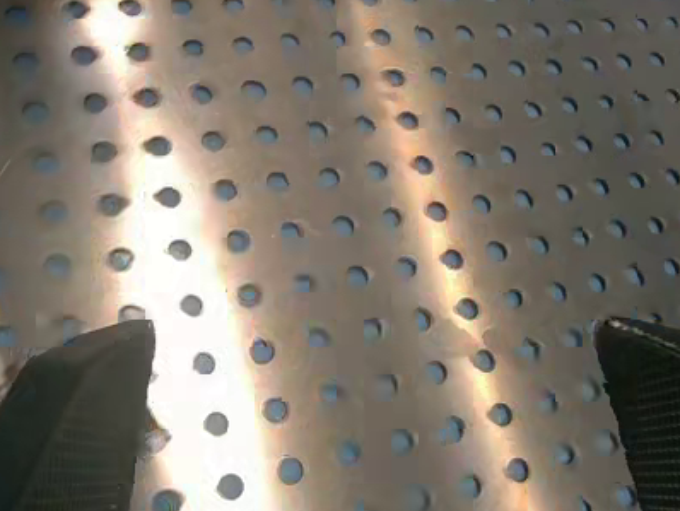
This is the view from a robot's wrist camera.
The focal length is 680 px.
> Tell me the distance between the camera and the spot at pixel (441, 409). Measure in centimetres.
19.5 cm
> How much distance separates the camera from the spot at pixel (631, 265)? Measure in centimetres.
23.4 cm
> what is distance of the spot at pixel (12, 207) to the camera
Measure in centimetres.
17.9 cm
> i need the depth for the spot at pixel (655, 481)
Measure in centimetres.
8.8 cm
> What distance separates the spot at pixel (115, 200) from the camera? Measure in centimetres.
19.0 cm
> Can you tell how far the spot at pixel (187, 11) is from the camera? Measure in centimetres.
21.7 cm
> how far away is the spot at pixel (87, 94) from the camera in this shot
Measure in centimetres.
19.8 cm
